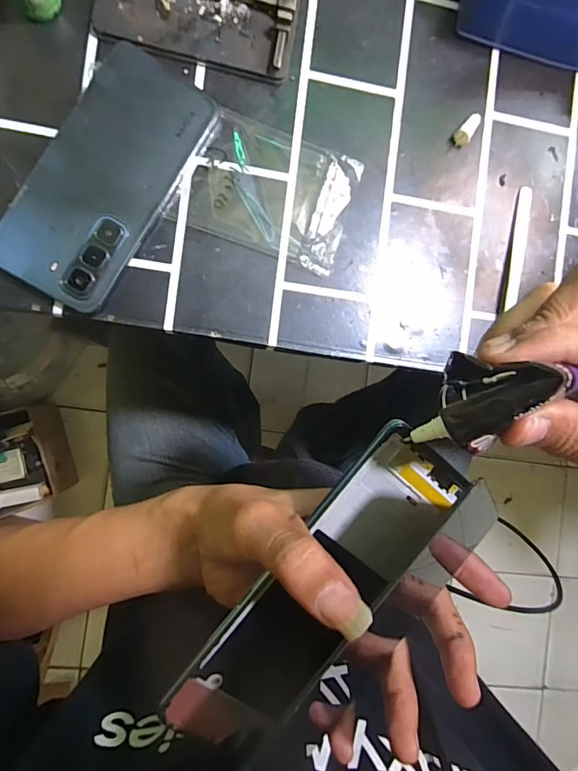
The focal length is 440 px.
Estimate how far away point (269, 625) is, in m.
0.20
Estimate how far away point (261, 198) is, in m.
0.30
